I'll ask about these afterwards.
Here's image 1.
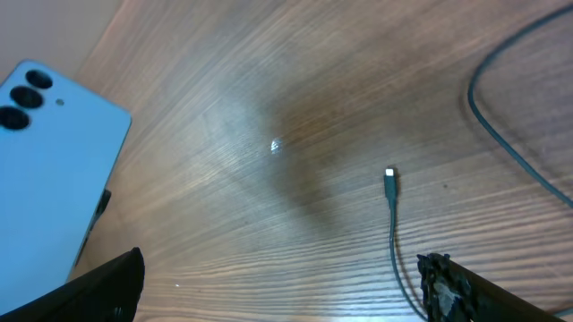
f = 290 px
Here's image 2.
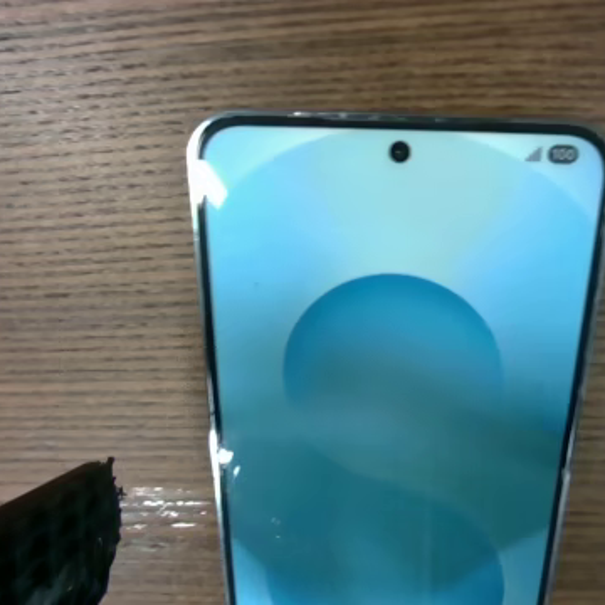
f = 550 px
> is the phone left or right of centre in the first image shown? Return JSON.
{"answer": "left"}
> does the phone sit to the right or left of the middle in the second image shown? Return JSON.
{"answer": "right"}
